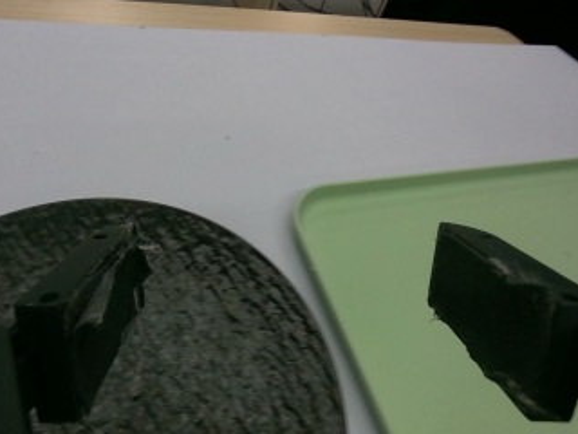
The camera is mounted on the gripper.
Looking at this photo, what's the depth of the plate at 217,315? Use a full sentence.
Measured from the camera, the plate at 217,315 is 19.7 centimeters away.

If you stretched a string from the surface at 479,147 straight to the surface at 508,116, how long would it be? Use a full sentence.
The direct distance between the surface at 479,147 and the surface at 508,116 works out to 8.8 centimeters.

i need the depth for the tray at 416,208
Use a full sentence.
Measured from the camera, the tray at 416,208 is 30.4 centimeters away.

